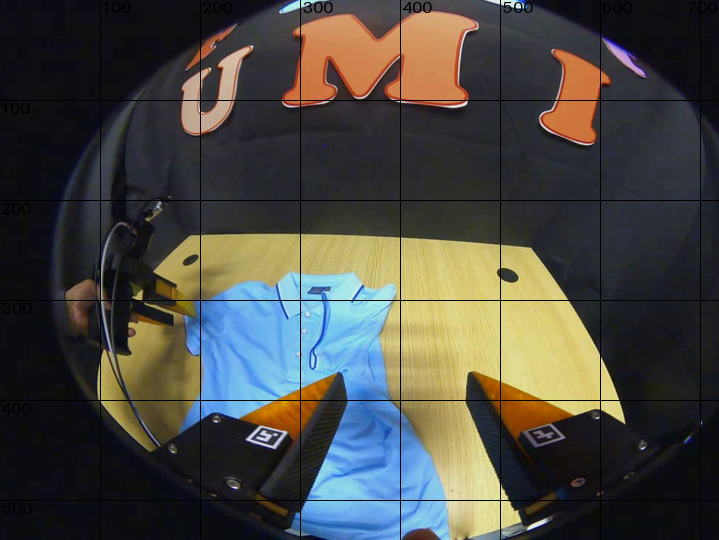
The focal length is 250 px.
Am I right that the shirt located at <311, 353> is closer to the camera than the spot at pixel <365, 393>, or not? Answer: Nope.
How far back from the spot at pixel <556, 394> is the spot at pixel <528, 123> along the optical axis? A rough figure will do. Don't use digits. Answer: Seventy-three millimetres.
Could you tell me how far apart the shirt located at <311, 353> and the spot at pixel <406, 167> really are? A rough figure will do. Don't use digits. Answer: Four hundred eleven millimetres.
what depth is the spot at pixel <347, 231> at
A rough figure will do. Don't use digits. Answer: Five hundred eighty-seven millimetres.
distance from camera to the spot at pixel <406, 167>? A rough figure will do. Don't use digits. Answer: Four hundred thirty-two millimetres.
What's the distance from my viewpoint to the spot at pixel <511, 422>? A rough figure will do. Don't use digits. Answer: Sixty-seven millimetres.
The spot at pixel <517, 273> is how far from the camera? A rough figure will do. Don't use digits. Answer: Four hundred forty-one millimetres.
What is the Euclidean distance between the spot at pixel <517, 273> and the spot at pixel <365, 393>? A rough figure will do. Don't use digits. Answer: Four hundred twenty millimetres.
